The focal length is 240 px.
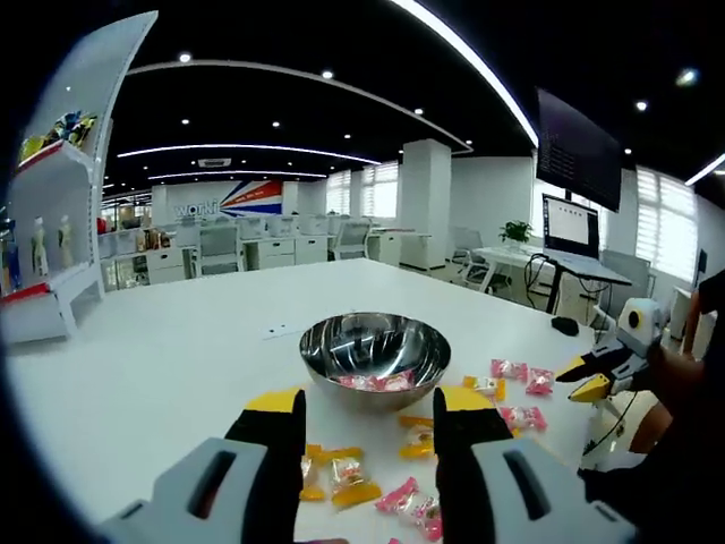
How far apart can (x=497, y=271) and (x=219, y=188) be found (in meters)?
7.453

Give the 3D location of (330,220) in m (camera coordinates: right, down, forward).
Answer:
(-0.458, -0.646, 2.703)

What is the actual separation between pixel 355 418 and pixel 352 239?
2673 millimetres

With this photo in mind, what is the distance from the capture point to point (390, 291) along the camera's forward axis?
0.801m

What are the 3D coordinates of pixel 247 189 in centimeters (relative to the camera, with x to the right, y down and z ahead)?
(-355.0, -250.7, 598.7)

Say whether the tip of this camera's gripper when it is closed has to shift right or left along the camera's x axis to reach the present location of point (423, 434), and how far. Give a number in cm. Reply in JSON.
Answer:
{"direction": "right", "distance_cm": 6.5}

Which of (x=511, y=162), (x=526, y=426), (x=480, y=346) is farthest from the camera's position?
(x=511, y=162)

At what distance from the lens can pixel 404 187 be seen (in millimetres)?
4406

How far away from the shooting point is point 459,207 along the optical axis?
4.866 m

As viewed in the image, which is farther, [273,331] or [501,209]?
[501,209]

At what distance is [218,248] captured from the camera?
189.5cm

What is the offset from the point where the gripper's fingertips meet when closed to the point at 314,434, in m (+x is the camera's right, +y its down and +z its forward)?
(-0.065, 0.144, 0.117)

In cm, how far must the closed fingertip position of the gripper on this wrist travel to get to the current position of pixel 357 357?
23.0

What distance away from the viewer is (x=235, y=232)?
6.393ft

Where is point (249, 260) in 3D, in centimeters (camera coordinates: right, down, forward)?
(-133.2, -17.8, 242.2)

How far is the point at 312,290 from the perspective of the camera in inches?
30.50

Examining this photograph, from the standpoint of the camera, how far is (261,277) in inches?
34.93

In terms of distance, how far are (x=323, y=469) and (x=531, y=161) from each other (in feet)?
17.223

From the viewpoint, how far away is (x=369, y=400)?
224mm

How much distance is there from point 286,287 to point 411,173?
4.131m

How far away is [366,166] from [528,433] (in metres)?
6.579

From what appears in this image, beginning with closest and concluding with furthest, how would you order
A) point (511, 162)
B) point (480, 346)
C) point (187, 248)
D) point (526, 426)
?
point (526, 426)
point (480, 346)
point (187, 248)
point (511, 162)

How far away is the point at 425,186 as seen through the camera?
4040 millimetres

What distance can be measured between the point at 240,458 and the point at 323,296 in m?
0.689

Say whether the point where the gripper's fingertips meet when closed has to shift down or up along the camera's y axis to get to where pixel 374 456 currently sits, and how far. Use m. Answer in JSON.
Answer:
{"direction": "down", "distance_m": 0.154}

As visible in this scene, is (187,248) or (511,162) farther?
(511,162)
